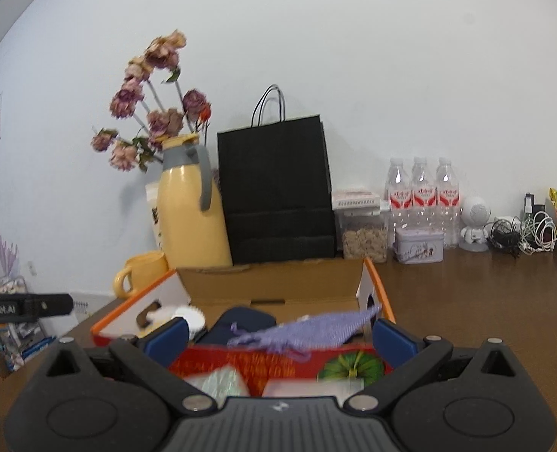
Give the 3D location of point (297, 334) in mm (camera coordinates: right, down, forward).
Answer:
(19, 107, 264)

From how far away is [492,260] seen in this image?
49.1cm

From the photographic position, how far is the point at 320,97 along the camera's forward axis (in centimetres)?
66.3

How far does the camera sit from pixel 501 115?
1.780 feet

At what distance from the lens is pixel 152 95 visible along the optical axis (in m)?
0.762

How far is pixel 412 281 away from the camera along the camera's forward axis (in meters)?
0.471

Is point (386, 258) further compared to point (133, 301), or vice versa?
point (386, 258)

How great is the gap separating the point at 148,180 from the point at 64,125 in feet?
1.888

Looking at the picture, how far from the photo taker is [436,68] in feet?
1.864

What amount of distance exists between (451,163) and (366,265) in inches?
17.42

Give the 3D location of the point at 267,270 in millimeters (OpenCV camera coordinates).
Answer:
(-18, 70, 446)

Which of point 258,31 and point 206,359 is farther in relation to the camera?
point 258,31

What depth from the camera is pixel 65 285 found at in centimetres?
107.0

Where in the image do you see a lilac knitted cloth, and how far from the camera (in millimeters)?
(312, 331), 271 millimeters

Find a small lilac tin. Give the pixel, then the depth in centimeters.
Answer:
[420, 245], 54.5 centimeters

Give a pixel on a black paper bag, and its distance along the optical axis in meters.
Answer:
[277,192], 0.627 meters

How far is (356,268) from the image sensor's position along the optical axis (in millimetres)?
421

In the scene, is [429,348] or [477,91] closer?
[429,348]

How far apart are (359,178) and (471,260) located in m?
0.337

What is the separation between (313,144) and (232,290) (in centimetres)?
34.0
